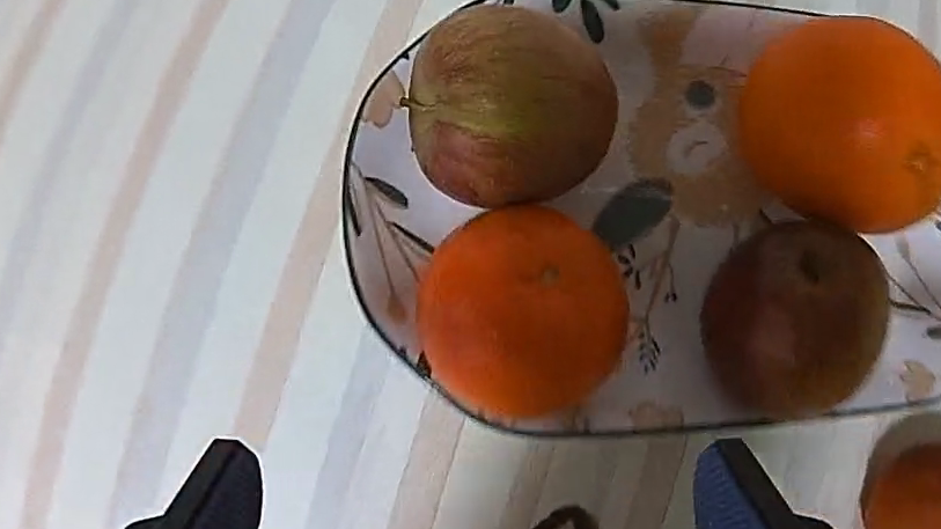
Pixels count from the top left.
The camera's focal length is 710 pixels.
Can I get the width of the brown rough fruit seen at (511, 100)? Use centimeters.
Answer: About 6 cm.
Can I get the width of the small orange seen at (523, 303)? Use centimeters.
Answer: About 6 cm.
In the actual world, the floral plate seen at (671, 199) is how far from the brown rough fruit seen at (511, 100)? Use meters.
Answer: About 0.09 m.
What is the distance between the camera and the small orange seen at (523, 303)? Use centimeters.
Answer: About 19 cm.
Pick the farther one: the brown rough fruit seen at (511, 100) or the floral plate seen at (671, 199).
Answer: The floral plate.
